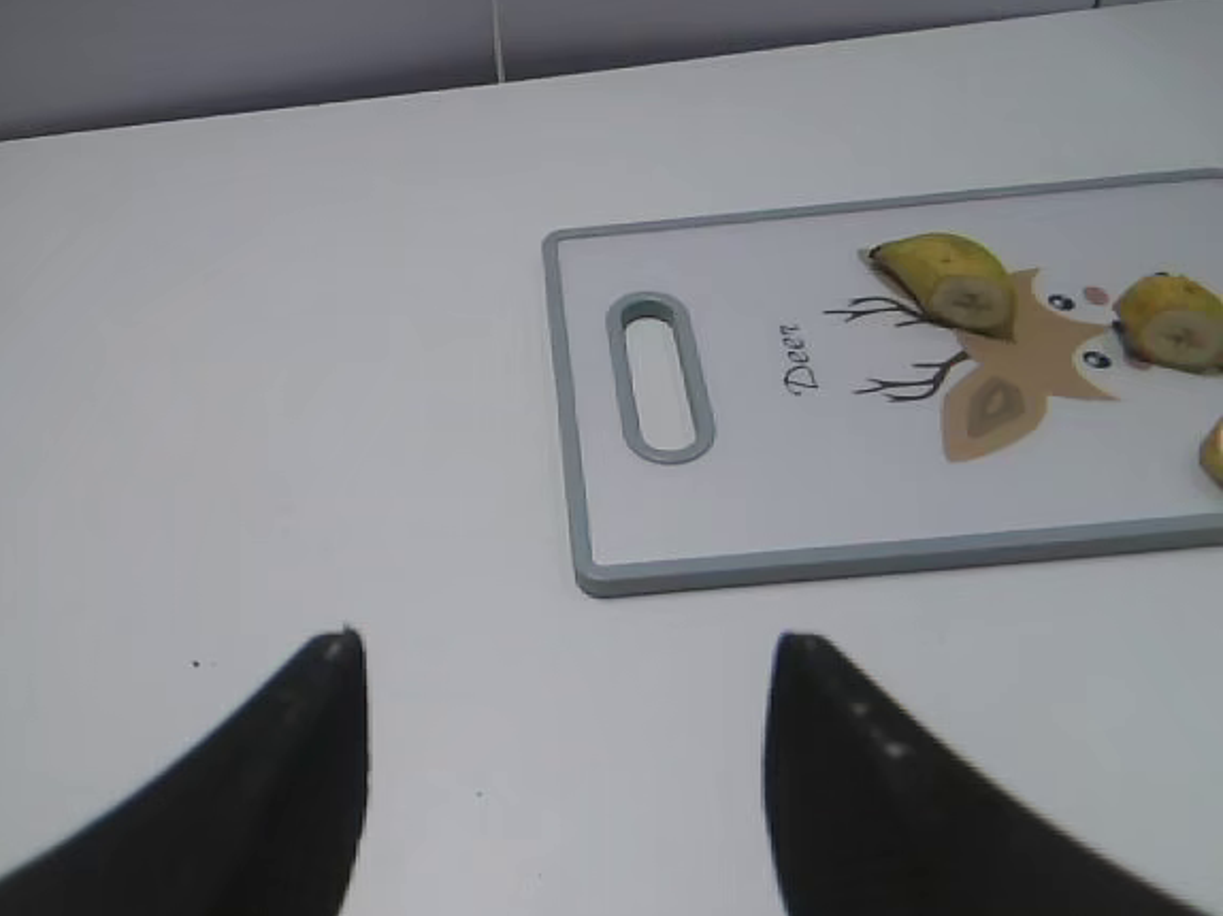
The banana at (951, 273) is at a depth of 479 mm.
The longest visible dimension of the banana at (951, 273) is 63 mm.
